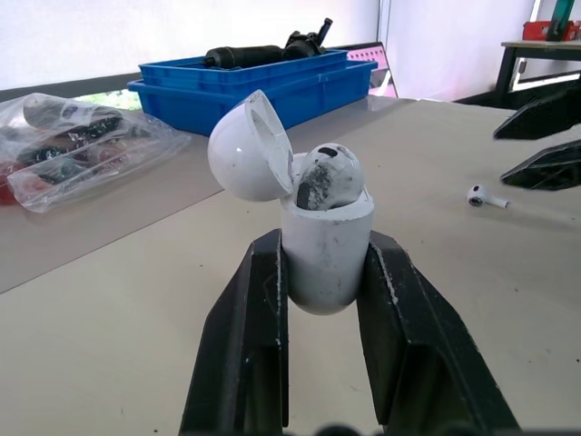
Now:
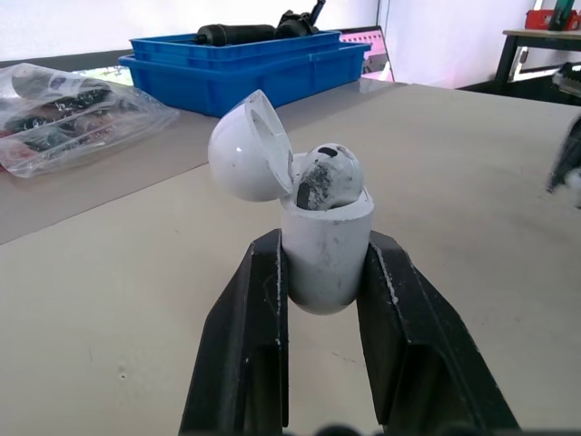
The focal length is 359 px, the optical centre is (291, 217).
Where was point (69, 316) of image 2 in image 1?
[96, 368]
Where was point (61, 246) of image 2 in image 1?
[81, 287]
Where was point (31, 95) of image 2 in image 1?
[44, 126]
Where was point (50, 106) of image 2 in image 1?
[63, 136]
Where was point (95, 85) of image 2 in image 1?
[107, 114]
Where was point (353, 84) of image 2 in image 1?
[361, 101]
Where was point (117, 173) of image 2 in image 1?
[133, 204]
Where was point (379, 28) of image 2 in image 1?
[380, 44]
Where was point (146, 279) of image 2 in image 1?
[174, 323]
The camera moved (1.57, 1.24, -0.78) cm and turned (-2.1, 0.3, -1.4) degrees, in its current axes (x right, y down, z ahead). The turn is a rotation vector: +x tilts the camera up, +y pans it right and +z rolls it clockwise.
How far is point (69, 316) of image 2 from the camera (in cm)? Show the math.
Match in image 1: (96, 368)
Lens distortion: small
Corrected for the turn = (96, 368) rotated by (2.1, -0.3, 1.4) degrees = (93, 348)
Shift in y = 348 - 316 = 32 px
Pixels from centre = 348 - 217 = 131 px
Depth = (focal length · move down - pixels from centre · move ahead) / shift = (359 · 1.24 - 131 · (-0.78)) / 32 = (445.16 - (-102.18)) / 32 = 547.34 / 32 = 17.1 cm
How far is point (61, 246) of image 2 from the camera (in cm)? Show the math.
Match in image 1: (81, 287)
Lens distortion: small
Corrected for the turn = (81, 287) rotated by (2.1, -0.3, 1.4) degrees = (78, 268)
Shift in y = 268 - 246 = 22 px
Pixels from centre = 268 - 217 = 51 px
Depth = (focal length · move down - pixels from centre · move ahead) / shift = (359 · 1.24 - 51 · (-0.78)) / 22 = (445.16 - (-39.78)) / 22 = 484.94 / 22 = 22.0 cm
